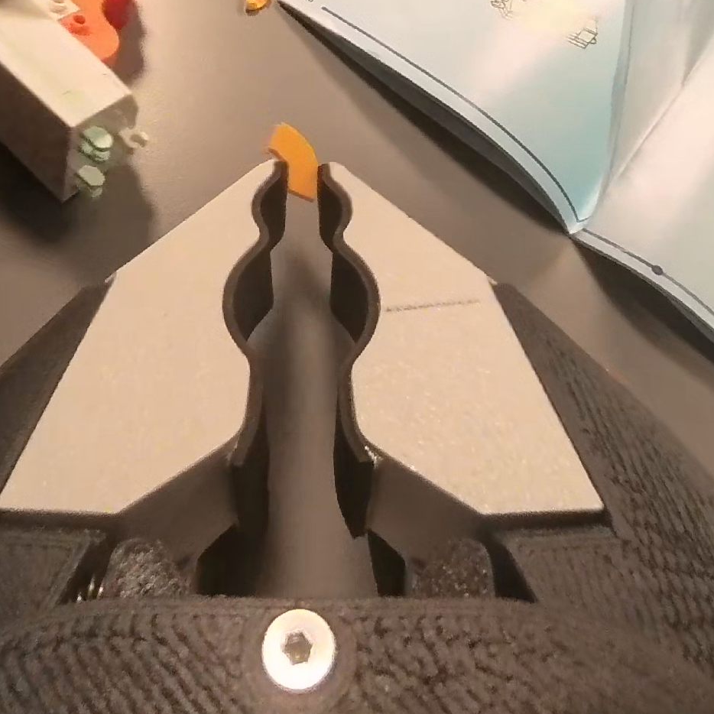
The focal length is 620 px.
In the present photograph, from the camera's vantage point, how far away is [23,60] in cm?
12.6

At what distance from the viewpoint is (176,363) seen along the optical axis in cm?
8.2

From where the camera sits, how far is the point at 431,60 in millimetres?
189

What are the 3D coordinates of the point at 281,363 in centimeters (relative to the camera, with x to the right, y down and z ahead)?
(-2.0, 0.0, 16.2)

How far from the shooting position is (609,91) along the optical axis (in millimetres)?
207

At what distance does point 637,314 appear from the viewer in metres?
0.197

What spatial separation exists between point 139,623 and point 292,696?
0.046 ft

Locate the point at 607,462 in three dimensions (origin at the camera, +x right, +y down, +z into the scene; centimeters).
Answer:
(2.8, 1.0, 7.6)

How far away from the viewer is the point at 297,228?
6.74 inches

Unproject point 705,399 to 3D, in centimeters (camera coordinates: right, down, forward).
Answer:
(10.0, 0.9, 19.5)

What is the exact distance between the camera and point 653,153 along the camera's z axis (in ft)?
0.693

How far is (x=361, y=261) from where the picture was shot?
10.0 cm

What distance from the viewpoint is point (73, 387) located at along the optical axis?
7.8 cm
